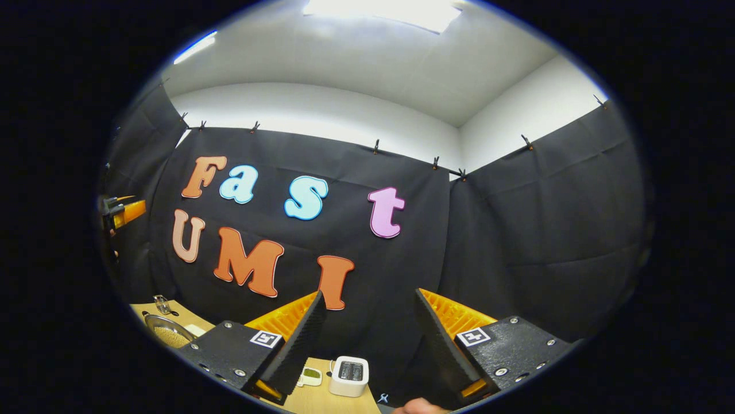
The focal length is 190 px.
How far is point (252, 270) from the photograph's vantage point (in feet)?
2.105

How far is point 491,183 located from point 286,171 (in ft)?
3.239

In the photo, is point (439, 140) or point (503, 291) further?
point (439, 140)

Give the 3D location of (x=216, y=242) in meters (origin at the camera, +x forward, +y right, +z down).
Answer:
(0.639, -0.740, 0.171)

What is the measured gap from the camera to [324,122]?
1.825 m

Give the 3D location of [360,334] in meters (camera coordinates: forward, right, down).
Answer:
(0.663, -0.035, 0.653)

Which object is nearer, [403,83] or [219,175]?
[219,175]

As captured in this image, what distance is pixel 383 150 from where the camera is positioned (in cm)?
97.7

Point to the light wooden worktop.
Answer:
(339,402)

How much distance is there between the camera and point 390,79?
166.3cm

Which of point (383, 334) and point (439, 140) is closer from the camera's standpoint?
point (383, 334)

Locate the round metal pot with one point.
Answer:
[167, 332]

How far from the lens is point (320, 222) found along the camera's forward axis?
29.19 inches

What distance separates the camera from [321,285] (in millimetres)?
682

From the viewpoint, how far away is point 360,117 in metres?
1.919

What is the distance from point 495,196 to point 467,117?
195.8 cm

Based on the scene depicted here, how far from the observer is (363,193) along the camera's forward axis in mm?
834

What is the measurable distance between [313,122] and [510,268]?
2.243 m

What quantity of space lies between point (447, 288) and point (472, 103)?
7.569ft
